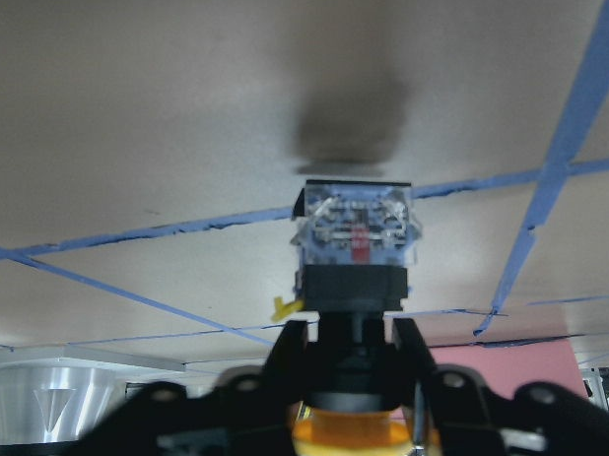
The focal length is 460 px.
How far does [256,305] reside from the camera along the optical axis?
343 mm

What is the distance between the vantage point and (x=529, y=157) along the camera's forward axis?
15.1 centimetres

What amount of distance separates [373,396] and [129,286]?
19.9 cm

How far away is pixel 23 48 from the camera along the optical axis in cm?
10.2

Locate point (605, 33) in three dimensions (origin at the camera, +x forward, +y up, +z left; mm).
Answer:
(101, 43, -67)

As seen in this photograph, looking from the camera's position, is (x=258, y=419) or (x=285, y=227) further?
(x=285, y=227)

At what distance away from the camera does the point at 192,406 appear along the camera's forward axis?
10.4 centimetres

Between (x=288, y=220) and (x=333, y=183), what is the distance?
5.7cm

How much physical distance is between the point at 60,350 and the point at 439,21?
507 mm

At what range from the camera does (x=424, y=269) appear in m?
0.268

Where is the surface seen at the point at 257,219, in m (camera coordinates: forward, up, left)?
(0.193, 0.004, 0.020)

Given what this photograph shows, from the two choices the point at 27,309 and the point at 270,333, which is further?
the point at 270,333

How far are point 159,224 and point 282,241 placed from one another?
5.6 cm

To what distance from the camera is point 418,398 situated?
4.71 inches

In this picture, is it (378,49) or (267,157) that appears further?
(267,157)

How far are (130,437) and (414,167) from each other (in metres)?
0.114

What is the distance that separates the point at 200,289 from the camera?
29.5cm

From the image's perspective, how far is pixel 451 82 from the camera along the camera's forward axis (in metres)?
0.115

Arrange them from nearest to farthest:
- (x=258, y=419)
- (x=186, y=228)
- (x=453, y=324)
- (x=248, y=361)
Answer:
(x=258, y=419) → (x=186, y=228) → (x=453, y=324) → (x=248, y=361)

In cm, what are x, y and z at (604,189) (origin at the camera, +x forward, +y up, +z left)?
(17.5, 1.5, -11.6)

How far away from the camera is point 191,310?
354 mm

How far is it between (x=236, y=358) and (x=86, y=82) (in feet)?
1.889

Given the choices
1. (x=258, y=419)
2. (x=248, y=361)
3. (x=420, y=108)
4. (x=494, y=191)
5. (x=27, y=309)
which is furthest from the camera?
(x=248, y=361)
